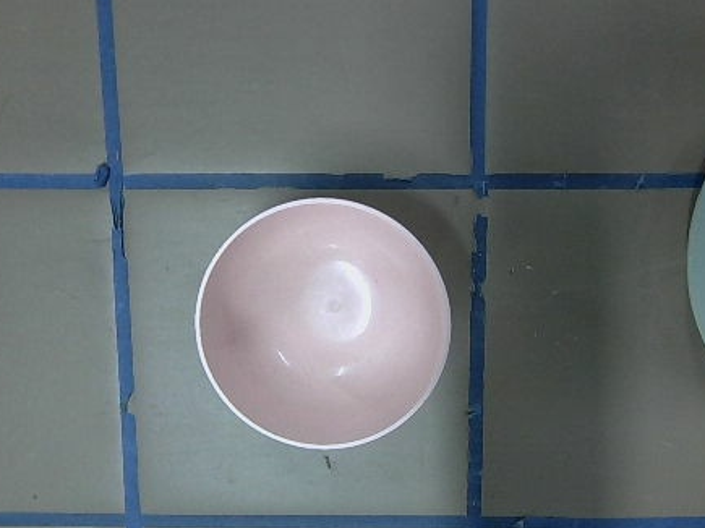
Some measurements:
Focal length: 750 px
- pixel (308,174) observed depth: 497 mm
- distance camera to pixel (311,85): 490 mm
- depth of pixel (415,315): 466 mm
